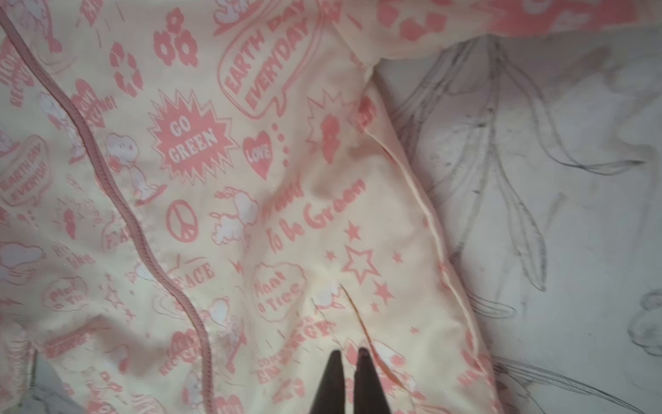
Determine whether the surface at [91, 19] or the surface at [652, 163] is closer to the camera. the surface at [652, 163]
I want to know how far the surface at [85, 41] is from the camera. 7.5in
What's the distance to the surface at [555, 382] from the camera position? 6.4in
